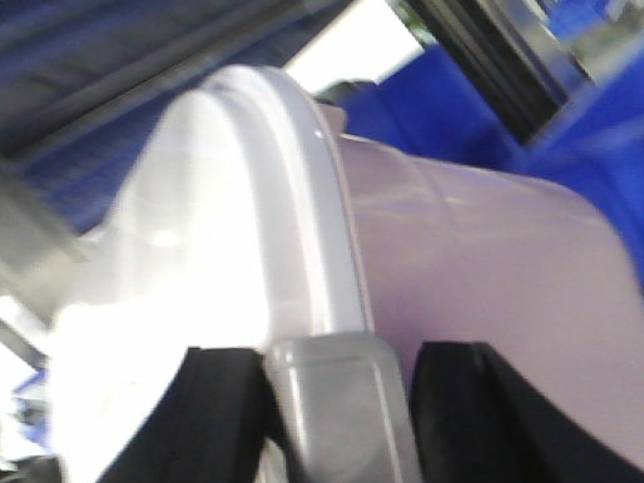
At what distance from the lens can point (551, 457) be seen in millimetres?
77

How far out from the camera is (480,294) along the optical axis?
178 mm

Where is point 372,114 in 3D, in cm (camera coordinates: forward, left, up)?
(91.4, -7.6, 19.0)

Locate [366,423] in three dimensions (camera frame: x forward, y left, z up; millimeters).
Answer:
(100, -7, -29)

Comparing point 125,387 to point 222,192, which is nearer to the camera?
point 222,192

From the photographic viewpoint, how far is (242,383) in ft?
0.319

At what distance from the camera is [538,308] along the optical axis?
7.57 inches

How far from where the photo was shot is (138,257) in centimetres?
19.8

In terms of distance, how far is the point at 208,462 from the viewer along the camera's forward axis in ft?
0.265

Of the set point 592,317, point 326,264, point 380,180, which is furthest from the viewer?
point 592,317

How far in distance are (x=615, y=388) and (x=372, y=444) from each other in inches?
5.50

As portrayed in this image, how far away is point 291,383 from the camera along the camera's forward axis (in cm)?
10.2

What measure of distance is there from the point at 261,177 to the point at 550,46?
2.929ft

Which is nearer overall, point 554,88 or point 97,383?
point 97,383

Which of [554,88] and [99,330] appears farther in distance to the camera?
[554,88]

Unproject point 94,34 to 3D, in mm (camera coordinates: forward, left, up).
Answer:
(602, 221, 202)

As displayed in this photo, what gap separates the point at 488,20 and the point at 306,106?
33.99 inches

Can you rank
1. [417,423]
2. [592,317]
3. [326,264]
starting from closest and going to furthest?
[417,423], [326,264], [592,317]

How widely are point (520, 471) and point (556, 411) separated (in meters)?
0.014

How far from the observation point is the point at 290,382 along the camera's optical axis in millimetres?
103

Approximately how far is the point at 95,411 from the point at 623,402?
18.1cm

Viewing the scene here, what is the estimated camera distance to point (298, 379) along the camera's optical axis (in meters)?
0.103

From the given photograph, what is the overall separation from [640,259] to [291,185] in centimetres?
53.3
